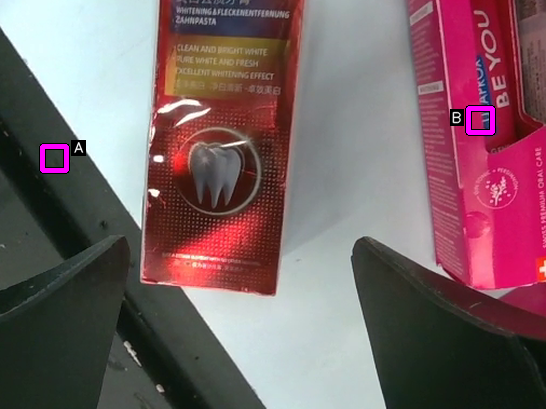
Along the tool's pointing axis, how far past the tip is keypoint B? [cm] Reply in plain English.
That'd be 4.3 cm.
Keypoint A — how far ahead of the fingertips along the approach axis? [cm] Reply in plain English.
About 7.4 cm, forward only.
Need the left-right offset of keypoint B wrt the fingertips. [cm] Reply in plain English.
Probably 9.3 cm to the right.
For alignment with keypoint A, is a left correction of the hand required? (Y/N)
Y
